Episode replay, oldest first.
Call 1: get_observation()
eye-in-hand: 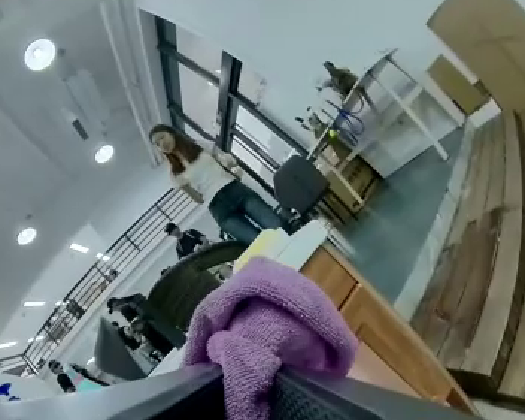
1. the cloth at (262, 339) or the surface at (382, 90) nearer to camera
cloth at (262, 339)
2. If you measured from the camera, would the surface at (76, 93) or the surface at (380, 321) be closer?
surface at (380, 321)
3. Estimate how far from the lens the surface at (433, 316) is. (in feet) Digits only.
2.0
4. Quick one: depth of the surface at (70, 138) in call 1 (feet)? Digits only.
13.6
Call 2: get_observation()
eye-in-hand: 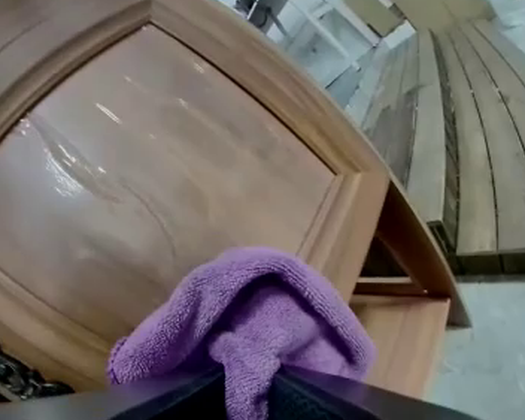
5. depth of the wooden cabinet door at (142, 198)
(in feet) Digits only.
0.4
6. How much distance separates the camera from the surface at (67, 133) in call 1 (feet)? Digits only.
13.2
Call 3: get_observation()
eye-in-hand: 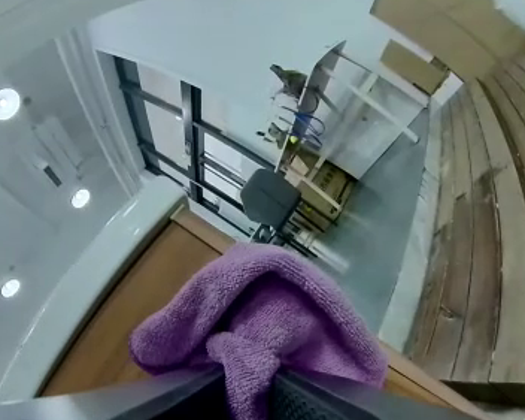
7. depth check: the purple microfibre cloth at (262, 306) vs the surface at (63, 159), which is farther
surface at (63, 159)
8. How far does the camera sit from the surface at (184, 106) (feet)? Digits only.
11.9
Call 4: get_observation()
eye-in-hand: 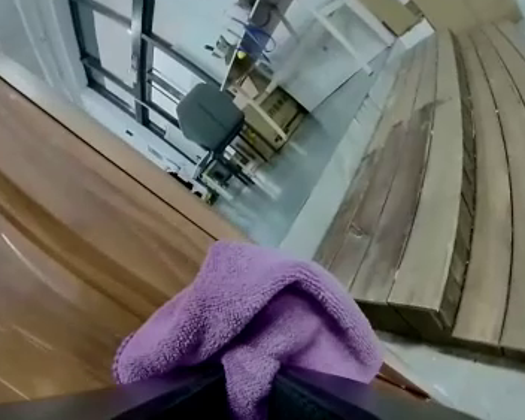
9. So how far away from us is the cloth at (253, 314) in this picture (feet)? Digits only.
0.3
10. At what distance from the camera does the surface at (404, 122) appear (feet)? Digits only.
2.3
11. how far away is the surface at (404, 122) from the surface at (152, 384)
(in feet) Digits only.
2.9
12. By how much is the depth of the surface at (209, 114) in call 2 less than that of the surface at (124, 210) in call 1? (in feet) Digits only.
19.3
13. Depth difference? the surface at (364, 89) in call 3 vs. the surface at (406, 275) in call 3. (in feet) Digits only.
2.4
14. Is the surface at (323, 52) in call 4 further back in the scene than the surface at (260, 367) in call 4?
Yep
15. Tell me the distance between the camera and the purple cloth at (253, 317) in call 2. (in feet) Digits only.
0.3
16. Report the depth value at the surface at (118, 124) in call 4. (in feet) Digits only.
16.1
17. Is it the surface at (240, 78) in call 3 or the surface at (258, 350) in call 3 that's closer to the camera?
surface at (258, 350) in call 3
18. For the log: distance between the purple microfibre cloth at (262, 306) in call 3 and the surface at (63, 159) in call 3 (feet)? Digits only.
20.2
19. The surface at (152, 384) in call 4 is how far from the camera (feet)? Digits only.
0.2
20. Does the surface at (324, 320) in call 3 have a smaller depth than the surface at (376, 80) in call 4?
Yep
